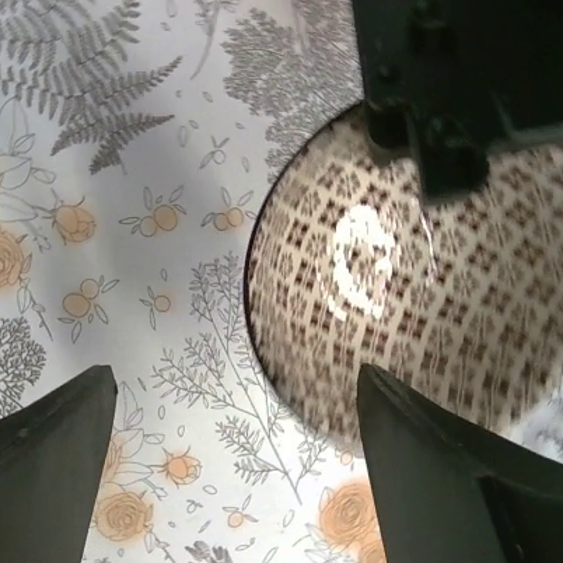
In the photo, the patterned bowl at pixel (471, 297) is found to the right of the gripper.
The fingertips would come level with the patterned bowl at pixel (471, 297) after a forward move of 0.057 m.
